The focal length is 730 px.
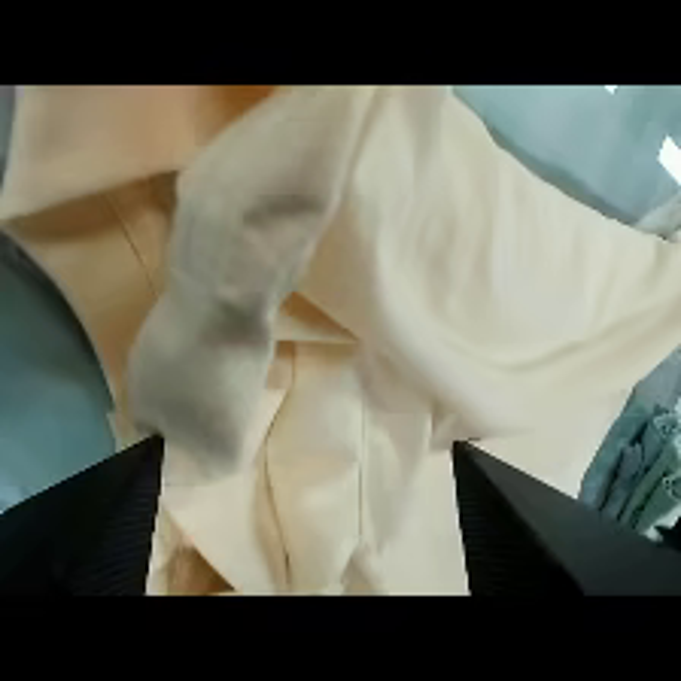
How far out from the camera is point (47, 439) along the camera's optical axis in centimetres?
19.0

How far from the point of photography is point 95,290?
18.3cm

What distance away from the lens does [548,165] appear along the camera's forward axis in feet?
1.17

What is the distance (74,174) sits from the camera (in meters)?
0.17

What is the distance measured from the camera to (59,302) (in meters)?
0.18

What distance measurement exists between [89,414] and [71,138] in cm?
7.4

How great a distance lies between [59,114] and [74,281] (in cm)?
4.0

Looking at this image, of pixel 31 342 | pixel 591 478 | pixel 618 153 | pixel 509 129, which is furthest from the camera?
pixel 591 478

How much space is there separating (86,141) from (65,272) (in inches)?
1.23

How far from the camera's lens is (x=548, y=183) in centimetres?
36.3

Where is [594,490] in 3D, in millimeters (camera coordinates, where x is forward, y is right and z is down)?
(738, 280, 141)

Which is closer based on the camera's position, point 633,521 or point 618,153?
point 618,153

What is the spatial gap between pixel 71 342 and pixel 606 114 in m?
0.32

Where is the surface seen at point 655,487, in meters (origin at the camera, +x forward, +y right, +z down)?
(0.729, 0.338, 0.136)

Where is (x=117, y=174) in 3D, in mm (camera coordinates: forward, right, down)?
(176, -48, -43)

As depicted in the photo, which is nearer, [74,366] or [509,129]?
[74,366]

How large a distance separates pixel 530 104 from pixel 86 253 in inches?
8.66

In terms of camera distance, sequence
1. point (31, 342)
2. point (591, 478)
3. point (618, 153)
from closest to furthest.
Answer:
point (31, 342), point (618, 153), point (591, 478)

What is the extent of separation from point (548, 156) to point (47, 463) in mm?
272

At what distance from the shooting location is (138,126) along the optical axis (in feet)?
0.58

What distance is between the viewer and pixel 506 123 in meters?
0.31

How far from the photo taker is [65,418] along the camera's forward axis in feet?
0.63

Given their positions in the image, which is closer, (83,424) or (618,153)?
(83,424)
